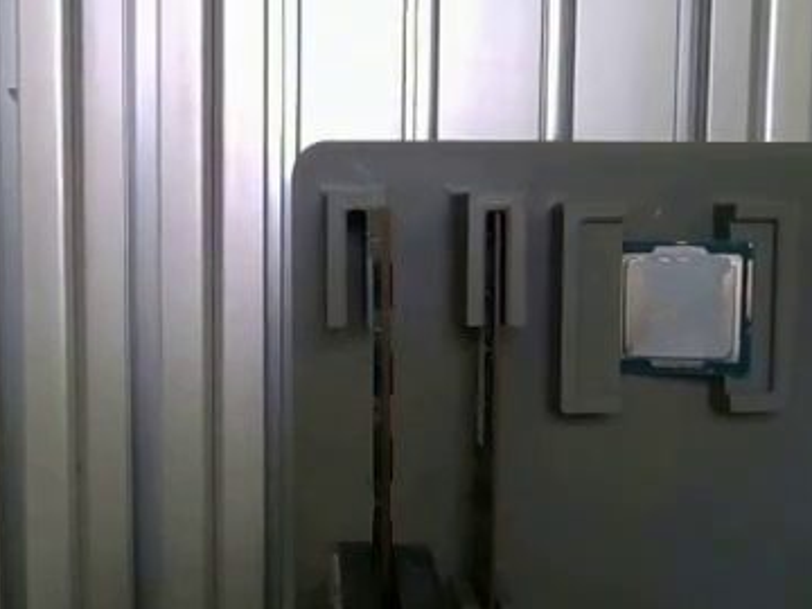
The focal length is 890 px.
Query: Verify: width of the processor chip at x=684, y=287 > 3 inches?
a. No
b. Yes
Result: a
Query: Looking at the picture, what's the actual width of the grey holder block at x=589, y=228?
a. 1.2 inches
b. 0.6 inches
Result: b
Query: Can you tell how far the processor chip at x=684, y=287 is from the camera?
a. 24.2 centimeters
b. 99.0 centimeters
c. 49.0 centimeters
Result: a
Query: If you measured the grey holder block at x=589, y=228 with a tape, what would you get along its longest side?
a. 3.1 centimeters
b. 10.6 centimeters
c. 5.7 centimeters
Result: c
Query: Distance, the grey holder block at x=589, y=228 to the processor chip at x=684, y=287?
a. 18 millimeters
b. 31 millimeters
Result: b
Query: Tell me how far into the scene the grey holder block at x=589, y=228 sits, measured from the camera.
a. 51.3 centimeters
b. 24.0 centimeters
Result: b
